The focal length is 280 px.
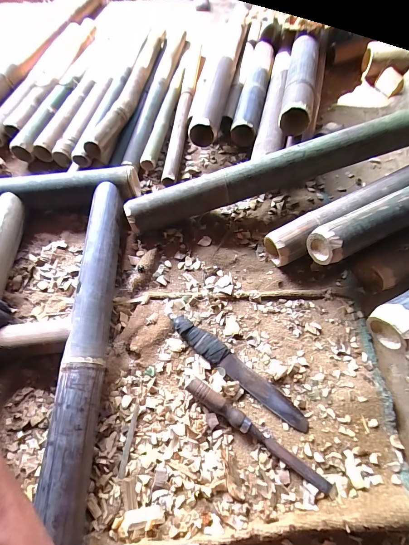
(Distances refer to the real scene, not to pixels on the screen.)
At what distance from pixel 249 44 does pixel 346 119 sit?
0.404 meters

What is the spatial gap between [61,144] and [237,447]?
0.733 meters

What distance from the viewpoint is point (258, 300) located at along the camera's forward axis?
1.704ft

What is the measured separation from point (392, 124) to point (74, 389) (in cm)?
71.8

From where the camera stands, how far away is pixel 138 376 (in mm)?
464

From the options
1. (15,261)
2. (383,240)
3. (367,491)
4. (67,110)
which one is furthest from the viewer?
(67,110)

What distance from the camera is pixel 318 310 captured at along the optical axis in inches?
20.00

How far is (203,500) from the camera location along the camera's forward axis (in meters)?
0.387

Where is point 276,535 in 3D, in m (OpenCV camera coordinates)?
(0.089, 0.322, 0.345)

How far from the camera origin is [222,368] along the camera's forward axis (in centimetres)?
45.5

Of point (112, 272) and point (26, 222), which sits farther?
point (26, 222)

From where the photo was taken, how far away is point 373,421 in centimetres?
41.4

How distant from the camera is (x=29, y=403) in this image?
1.471 ft

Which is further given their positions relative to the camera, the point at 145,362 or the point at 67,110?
the point at 67,110

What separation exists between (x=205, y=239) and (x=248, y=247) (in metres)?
0.090

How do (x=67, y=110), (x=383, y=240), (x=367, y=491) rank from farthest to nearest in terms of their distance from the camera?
(x=67, y=110), (x=383, y=240), (x=367, y=491)

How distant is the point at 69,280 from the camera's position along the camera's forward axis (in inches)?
21.73

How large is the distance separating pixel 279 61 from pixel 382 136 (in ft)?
1.382

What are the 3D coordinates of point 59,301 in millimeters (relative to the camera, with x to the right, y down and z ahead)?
(-276, 56, 535)

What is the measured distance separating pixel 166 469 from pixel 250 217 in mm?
480

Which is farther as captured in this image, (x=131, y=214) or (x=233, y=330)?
(x=131, y=214)

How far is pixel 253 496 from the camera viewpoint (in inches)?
15.19

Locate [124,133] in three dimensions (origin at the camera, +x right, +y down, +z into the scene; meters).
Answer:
(-0.193, -0.332, 0.674)
